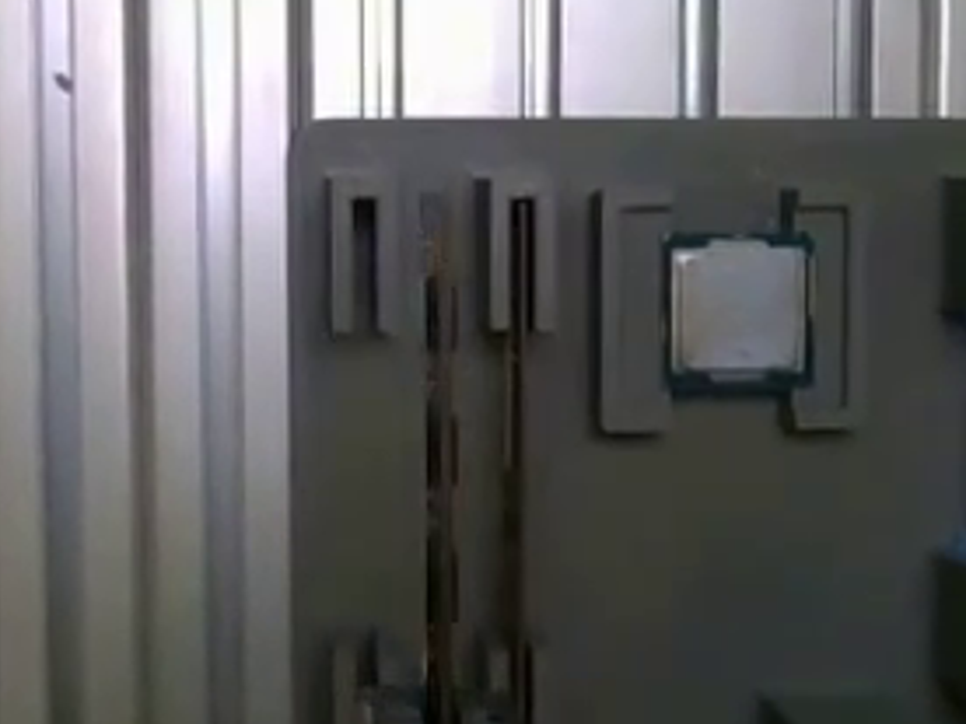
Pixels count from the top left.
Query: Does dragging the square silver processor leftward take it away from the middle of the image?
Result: no
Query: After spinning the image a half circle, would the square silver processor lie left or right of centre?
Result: left
